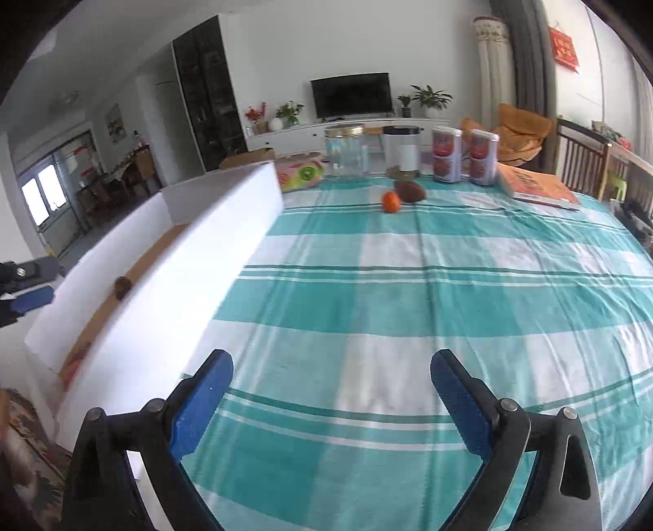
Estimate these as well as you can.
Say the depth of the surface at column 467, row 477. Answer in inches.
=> Around 4.3 in.
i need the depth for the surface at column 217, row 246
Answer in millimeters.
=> About 279 mm from the camera.
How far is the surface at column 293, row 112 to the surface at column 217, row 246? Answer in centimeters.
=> Roughly 287.5 cm.
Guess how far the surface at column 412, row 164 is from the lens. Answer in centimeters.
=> It's about 48.1 cm away.
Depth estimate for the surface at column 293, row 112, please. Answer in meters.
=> The camera is 2.413 m from the surface at column 293, row 112.
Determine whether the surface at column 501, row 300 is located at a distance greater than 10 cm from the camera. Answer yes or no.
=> yes
